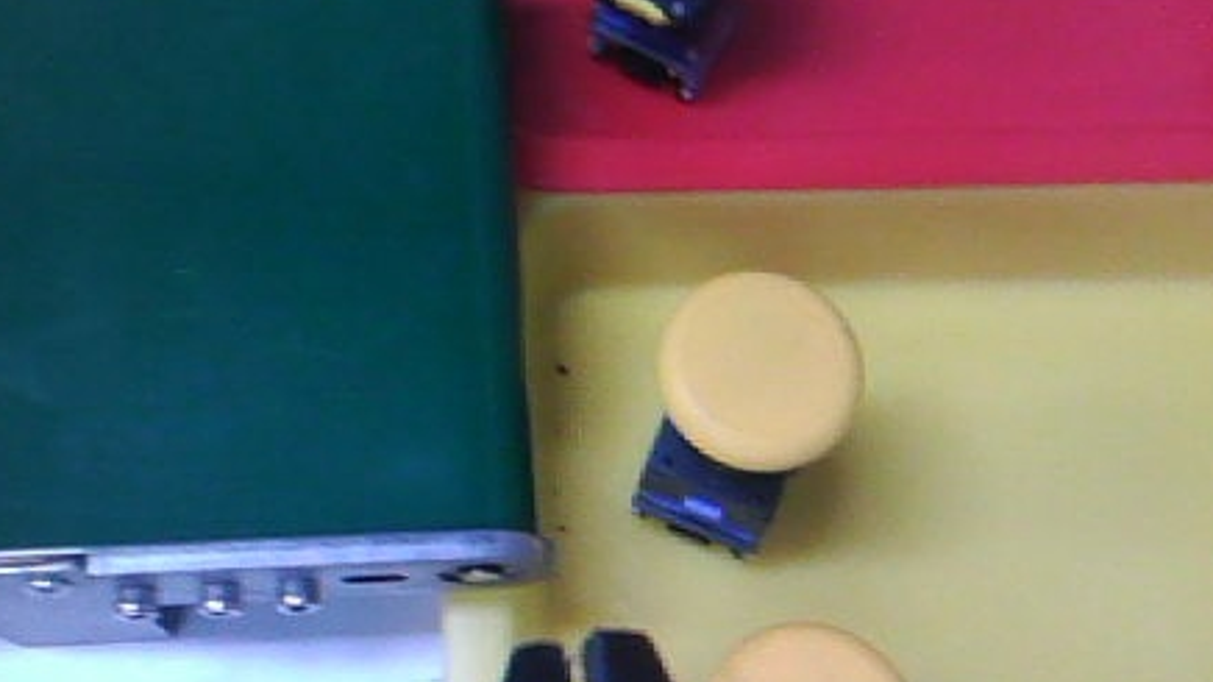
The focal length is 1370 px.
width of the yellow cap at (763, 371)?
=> Close to 3.6 centimeters.
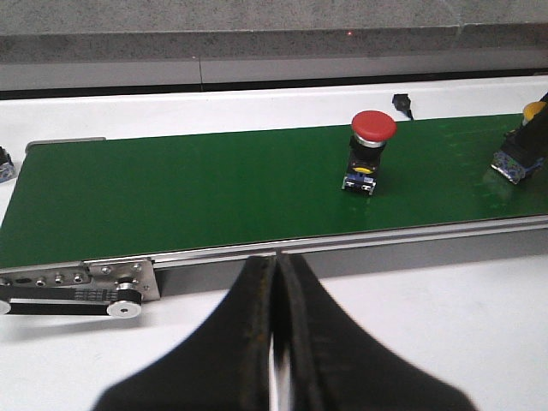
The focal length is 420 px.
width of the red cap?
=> Close to 3.6 centimeters.
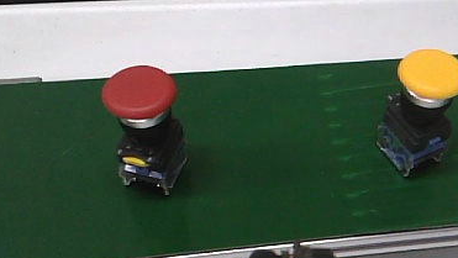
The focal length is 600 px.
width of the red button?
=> Close to 3.8 centimeters.
